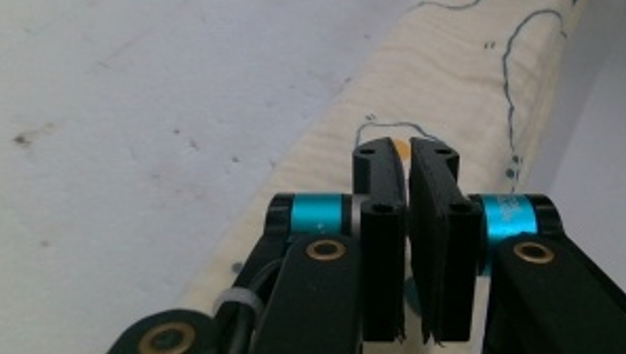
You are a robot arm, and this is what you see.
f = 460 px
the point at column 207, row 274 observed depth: 14.4 cm
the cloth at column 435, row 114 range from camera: 16.6 cm
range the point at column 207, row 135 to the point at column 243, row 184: 2.5 cm
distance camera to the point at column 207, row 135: 17.5 cm
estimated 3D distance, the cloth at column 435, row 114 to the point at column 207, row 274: 9.6 cm
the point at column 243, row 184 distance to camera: 16.4 cm
